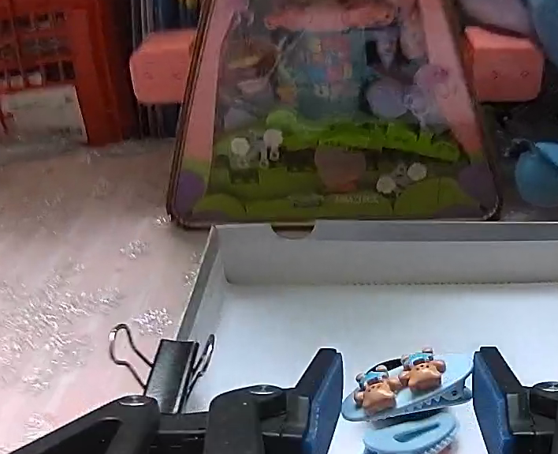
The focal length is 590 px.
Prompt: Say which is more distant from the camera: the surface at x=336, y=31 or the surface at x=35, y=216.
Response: The surface at x=35, y=216.

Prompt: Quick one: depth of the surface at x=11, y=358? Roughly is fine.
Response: 26 centimeters.

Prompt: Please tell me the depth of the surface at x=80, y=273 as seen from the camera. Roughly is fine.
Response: 30 centimeters.

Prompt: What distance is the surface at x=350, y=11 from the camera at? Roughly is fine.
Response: 27 centimeters.

